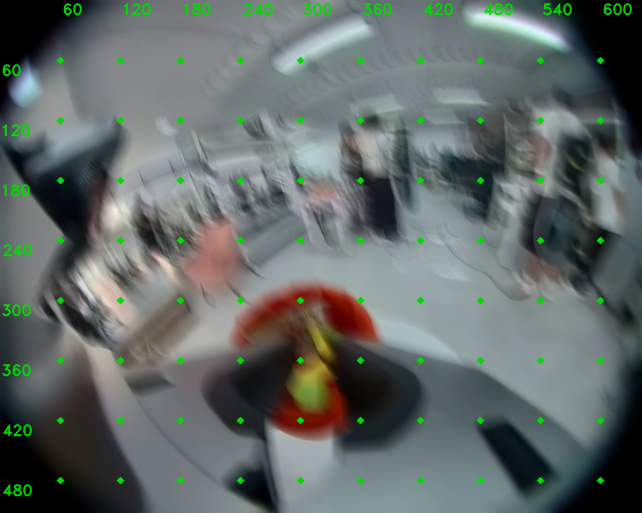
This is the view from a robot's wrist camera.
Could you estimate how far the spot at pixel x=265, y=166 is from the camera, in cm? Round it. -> 252
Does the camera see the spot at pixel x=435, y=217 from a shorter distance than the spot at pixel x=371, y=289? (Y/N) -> N.
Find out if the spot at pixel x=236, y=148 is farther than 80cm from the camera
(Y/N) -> Y.
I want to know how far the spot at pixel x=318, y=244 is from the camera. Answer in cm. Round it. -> 222
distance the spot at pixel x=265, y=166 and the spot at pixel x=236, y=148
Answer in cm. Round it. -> 67
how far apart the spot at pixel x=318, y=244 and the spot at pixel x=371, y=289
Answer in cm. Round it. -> 116
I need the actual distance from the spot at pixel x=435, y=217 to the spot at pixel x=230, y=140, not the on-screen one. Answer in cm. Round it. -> 324
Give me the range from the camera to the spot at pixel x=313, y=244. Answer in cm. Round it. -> 213
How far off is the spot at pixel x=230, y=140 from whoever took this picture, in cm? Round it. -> 154
